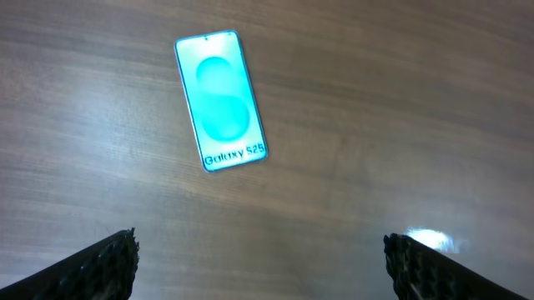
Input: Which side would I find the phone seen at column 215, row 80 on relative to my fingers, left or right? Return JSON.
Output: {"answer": "left"}
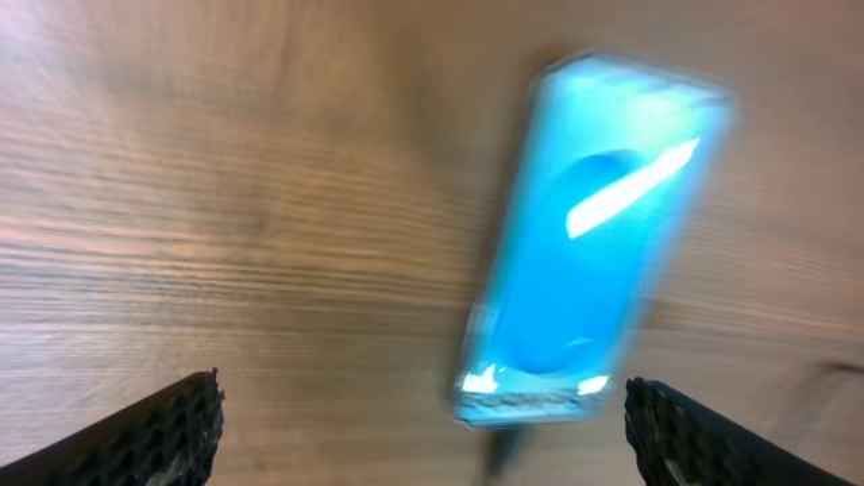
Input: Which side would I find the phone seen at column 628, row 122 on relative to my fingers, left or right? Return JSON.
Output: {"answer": "right"}
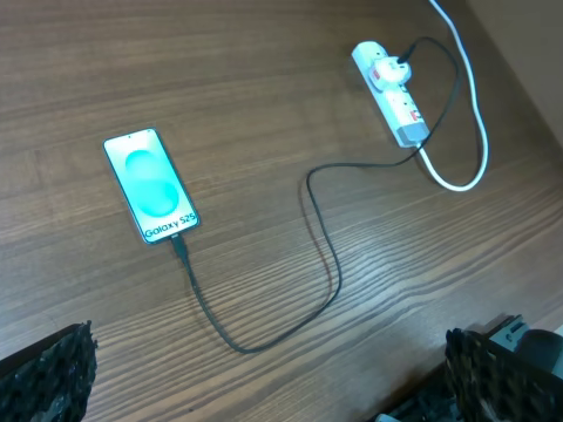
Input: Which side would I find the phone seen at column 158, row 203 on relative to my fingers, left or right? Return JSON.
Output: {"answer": "left"}
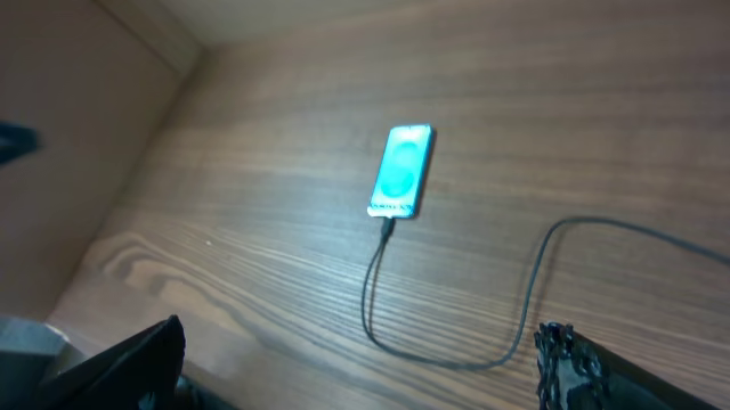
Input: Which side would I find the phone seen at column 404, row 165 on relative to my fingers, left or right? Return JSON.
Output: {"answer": "right"}
